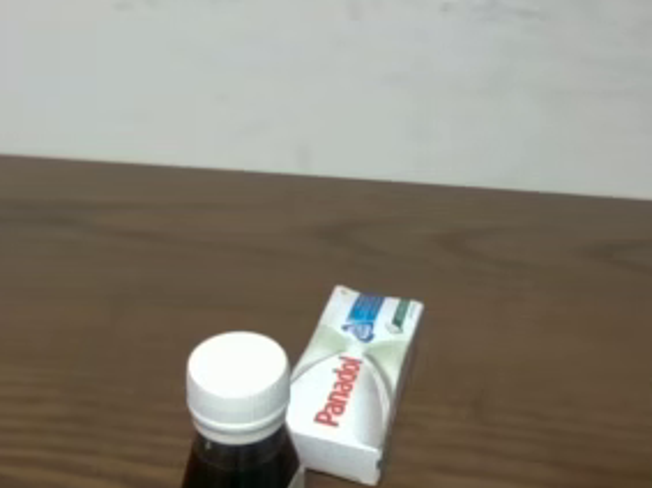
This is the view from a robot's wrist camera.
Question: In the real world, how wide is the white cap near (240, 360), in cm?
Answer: Approximately 2.9 cm.

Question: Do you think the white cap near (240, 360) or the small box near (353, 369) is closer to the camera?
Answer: That would be the white cap.

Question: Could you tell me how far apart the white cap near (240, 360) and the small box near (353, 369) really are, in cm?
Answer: approx 13.8 cm

